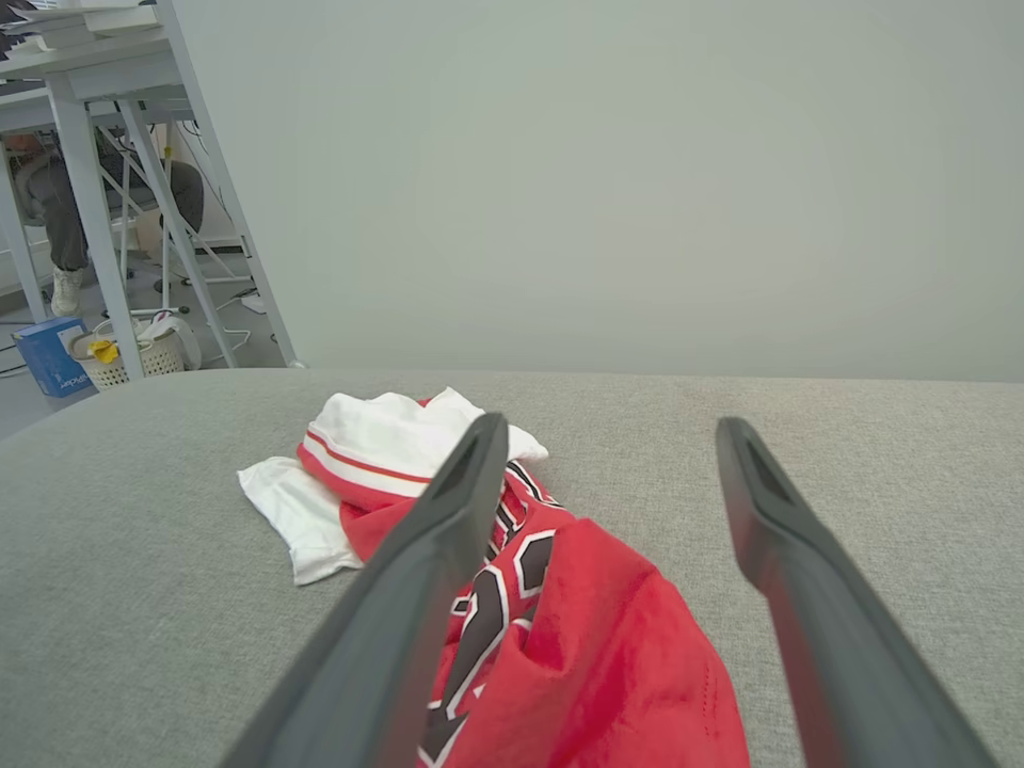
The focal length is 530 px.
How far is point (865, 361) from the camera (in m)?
0.596
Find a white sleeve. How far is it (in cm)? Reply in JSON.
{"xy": [292, 499], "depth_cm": 31.3}
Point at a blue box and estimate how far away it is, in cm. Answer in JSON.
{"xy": [42, 339], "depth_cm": 129.3}
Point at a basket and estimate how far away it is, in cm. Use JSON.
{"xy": [160, 353], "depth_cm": 127.8}
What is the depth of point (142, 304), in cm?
202.3
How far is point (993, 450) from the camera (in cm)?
33.5
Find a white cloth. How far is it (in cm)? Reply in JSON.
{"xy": [383, 438], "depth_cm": 30.1}
